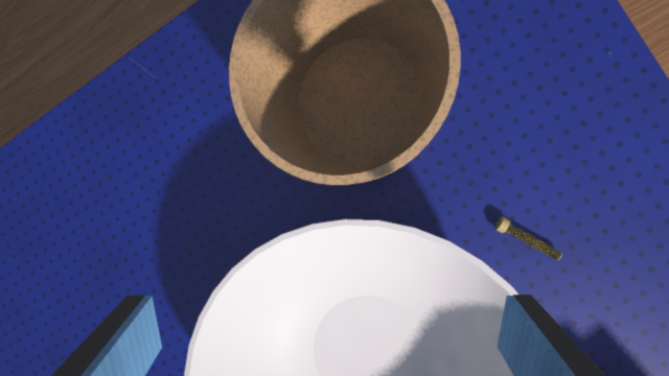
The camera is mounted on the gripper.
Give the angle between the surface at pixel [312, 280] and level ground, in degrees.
36

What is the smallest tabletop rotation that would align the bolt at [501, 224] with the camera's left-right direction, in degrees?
30

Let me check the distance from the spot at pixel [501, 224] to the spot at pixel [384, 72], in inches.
4.7

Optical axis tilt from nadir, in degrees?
11

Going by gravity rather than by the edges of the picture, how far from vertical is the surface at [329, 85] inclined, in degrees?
90

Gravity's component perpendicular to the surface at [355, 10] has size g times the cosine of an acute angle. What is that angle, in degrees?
84

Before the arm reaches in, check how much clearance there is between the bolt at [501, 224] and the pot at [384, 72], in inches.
2.7

